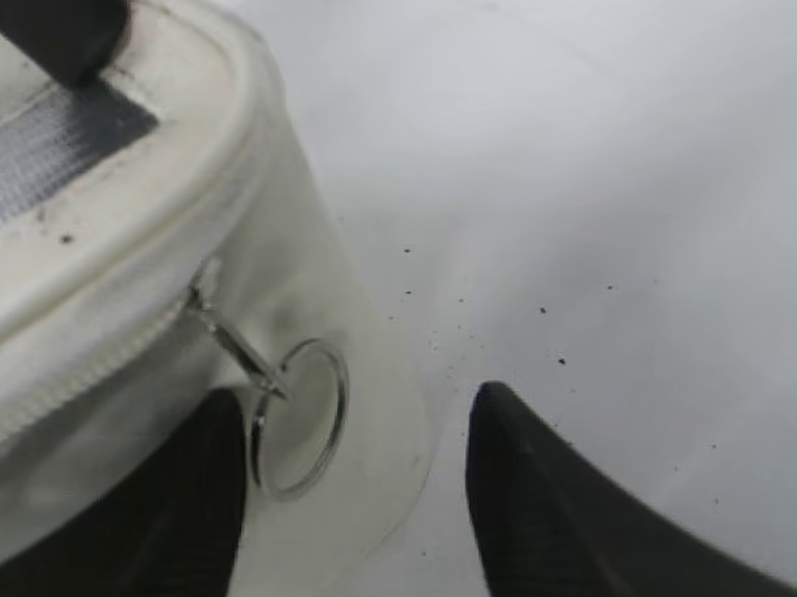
Input: distance left right from fingers to the zipper located at (47, 395)? No need to be exact.
Output: left by 4 centimetres
